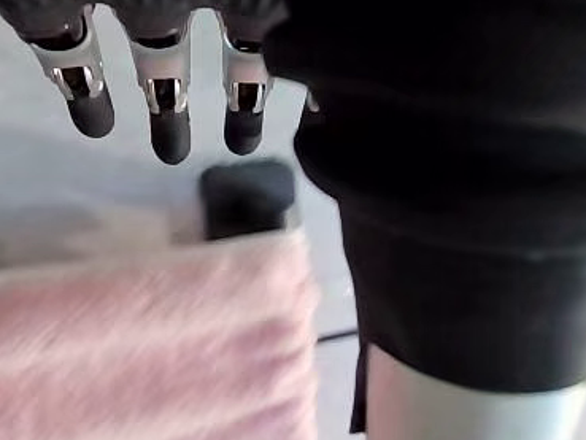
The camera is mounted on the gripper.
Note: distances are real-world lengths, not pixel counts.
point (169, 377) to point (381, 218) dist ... 18 centimeters
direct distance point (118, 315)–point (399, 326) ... 16 centimeters
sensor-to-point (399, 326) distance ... 7 centimeters
